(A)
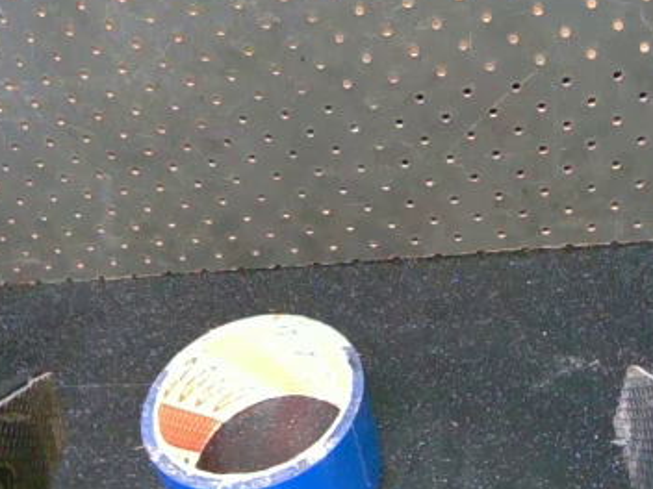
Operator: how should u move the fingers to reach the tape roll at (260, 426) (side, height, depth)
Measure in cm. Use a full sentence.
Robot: The gripper-frame move from the fingertips to the tape roll at (260, 426) is 4.0 cm left, 16.0 cm down and 12.6 cm forward.
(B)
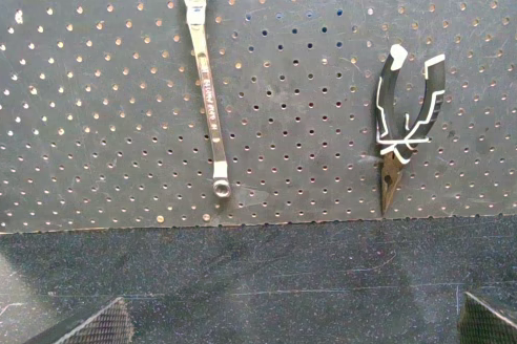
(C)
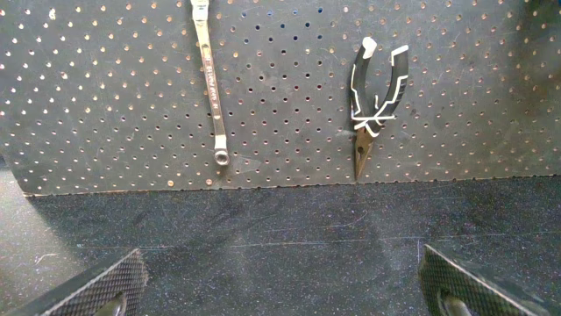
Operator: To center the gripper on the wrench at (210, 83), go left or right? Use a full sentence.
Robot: In the photo, the wrench at (210, 83) is found to the left of the gripper.
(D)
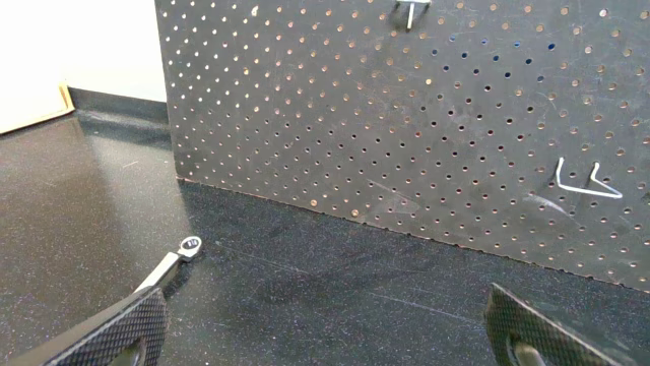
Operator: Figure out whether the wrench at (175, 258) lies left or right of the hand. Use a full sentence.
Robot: To line up with the wrench at (175, 258), the gripper must shift left.
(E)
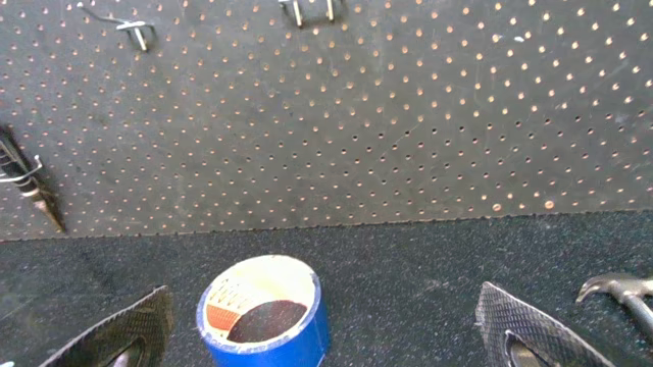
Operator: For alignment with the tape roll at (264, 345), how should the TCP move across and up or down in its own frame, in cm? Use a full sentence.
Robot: For a straight-on approach to the tape roll at (264, 345), shift the end effector 3.8 cm left and 11.0 cm down.
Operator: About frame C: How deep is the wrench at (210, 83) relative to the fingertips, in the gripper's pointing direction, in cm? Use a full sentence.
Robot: The approach-axis offset between the TCP and the wrench at (210, 83) is 23.6 cm.
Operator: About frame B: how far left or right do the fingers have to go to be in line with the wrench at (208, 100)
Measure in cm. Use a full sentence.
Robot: The lateral shift required before the jaws line up with the wrench at (208, 100) is 8.5 cm left.
